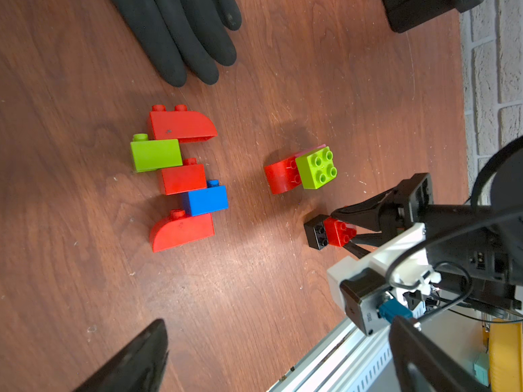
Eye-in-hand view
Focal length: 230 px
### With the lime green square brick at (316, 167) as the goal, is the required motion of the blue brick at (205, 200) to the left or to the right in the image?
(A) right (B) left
A

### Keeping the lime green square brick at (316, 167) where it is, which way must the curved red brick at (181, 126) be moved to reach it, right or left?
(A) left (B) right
B

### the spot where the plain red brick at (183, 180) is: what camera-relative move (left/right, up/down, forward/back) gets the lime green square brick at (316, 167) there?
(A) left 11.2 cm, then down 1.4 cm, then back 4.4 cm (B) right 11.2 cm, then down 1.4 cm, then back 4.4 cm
A

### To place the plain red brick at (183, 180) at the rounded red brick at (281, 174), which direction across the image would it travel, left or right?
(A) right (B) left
A

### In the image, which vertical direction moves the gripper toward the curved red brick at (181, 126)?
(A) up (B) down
A

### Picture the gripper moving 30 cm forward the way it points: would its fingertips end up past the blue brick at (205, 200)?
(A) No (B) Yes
B

